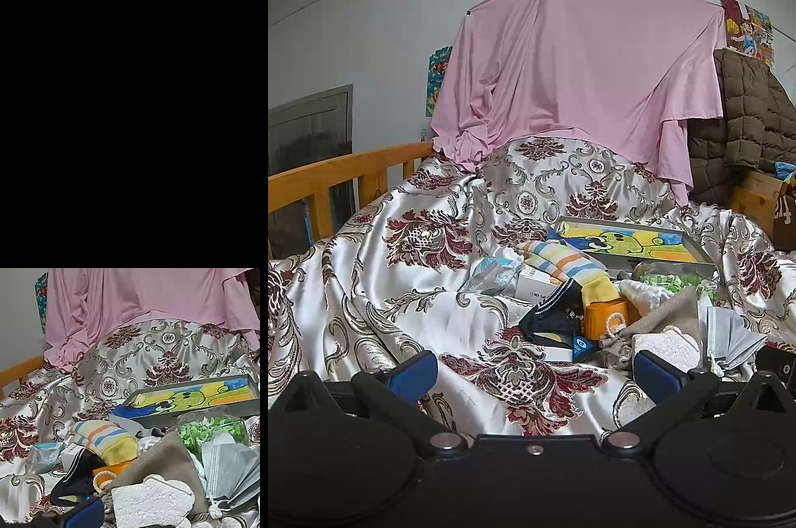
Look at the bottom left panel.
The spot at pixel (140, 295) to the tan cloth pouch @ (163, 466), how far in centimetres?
113.7 cm

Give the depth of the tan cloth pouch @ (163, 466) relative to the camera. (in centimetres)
31.5 cm

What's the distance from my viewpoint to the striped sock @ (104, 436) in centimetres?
45.4 cm

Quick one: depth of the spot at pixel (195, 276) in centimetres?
122.0 cm

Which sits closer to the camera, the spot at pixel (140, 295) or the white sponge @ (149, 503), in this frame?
The white sponge @ (149, 503)

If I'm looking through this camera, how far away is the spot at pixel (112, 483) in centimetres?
31.6 cm

